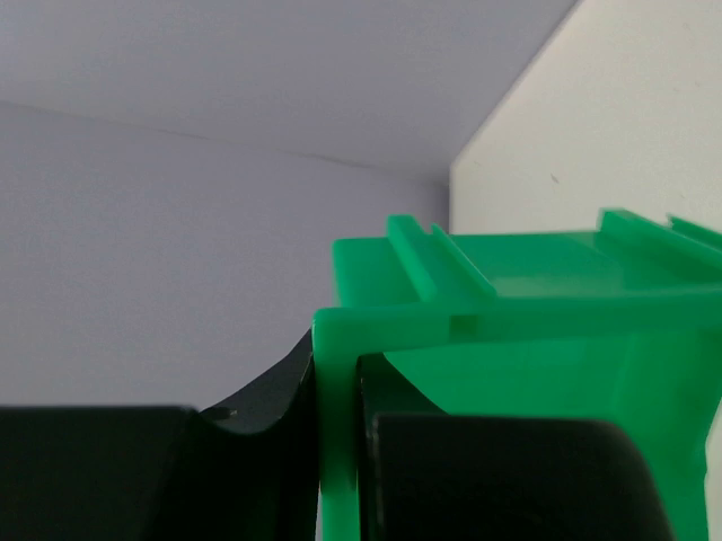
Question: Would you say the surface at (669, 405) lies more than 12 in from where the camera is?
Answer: no

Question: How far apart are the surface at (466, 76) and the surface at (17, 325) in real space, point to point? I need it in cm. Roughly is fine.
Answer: about 65 cm

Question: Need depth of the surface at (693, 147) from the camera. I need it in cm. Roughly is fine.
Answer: about 27 cm

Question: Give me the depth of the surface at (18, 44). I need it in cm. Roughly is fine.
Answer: about 54 cm

